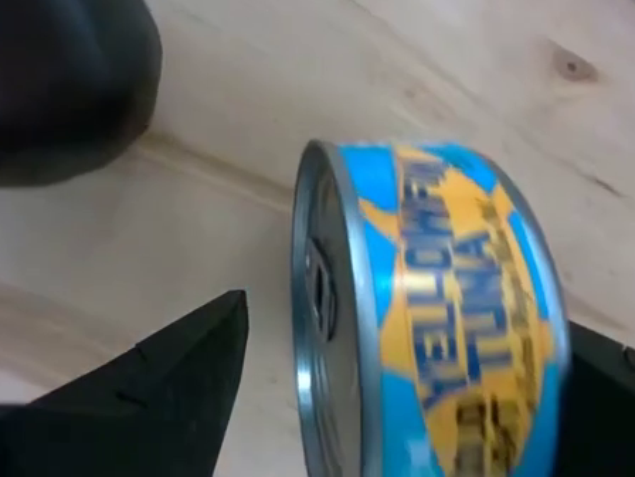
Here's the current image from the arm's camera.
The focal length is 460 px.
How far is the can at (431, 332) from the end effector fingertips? 4.1cm
